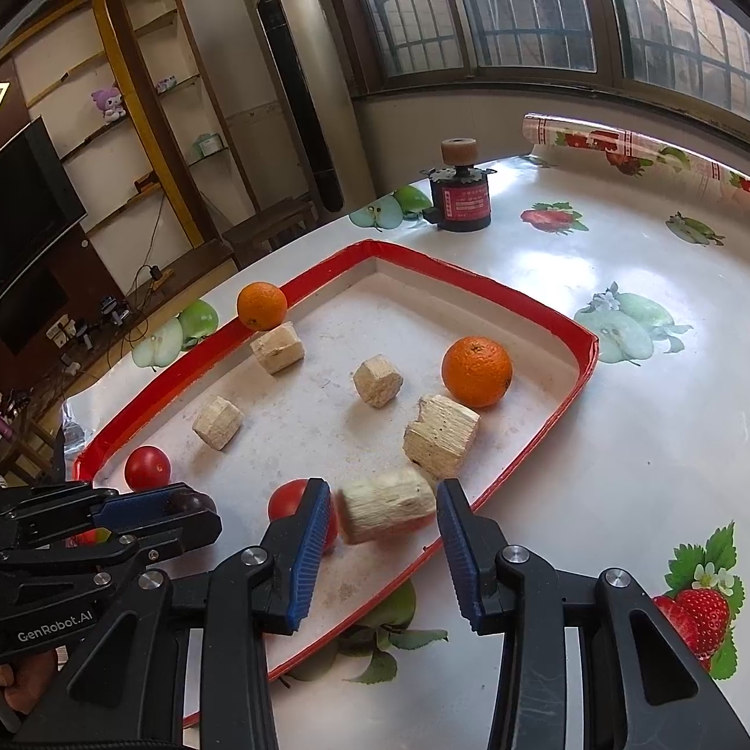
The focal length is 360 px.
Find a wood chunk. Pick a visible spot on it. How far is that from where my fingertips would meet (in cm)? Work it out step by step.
Where the fingertips would meet: pixel (383, 495), depth ≈ 12.9 cm
Wood chunk: pixel (439, 438), depth ≈ 14.5 cm
Forward = object depth - fingertip depth = 14.5 - 12.9 = 1.6 cm
Right of the fingertips ≈ 2.3 cm
Down from the fingertips ≈ -1.9 cm
Total distance = sqrt(forward^2 + right^2 + down^2) = sqrt(1.6^2 + 2.3^2 + (-1.9)^2) = 3.4 cm
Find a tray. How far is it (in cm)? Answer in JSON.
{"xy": [375, 297], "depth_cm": 26.6}
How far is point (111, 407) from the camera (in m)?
0.255
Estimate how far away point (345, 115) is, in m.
1.421
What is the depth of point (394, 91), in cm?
129.6
